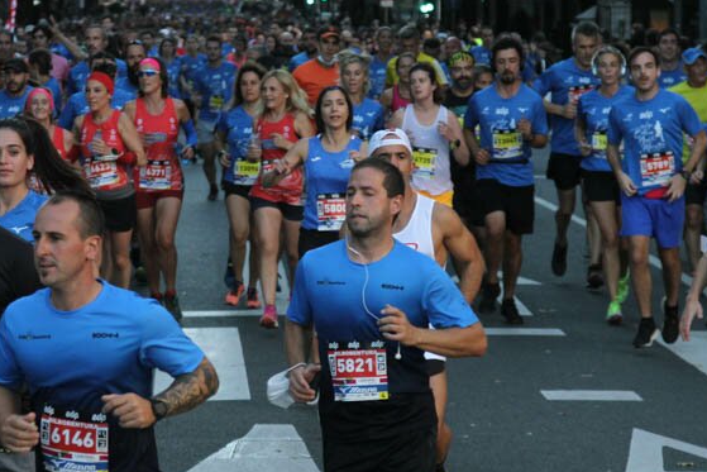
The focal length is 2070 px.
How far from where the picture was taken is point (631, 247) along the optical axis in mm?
13773

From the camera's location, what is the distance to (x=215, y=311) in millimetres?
15540

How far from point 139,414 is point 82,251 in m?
0.49

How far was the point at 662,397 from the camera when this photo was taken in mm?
12049

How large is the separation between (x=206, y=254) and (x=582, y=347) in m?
5.90

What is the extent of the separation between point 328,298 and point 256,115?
27.7ft

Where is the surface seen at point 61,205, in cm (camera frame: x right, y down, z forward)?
(-79, -8, 559)

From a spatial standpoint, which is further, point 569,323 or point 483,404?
point 569,323

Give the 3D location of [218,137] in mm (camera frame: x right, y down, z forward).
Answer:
(-1027, -749, 15705)

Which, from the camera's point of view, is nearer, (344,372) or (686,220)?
(344,372)

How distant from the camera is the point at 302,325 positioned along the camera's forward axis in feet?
22.6

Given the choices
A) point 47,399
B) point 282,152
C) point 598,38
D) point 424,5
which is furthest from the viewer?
point 424,5

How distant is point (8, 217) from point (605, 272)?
7482 mm

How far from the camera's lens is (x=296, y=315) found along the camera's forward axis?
6.88m

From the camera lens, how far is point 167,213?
1506 centimetres

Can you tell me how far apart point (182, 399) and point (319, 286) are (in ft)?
3.89

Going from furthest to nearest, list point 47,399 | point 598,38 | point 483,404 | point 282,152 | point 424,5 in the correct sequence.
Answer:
point 424,5
point 598,38
point 282,152
point 483,404
point 47,399

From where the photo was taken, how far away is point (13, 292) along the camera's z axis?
21.4 feet

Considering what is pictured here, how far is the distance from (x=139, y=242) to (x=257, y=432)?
5893 mm

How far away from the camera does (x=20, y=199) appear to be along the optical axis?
8185 millimetres

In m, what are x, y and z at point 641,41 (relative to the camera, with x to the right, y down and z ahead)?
(3.09, -2.09, 22.36)

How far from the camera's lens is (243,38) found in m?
33.0

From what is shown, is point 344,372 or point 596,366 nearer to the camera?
point 344,372
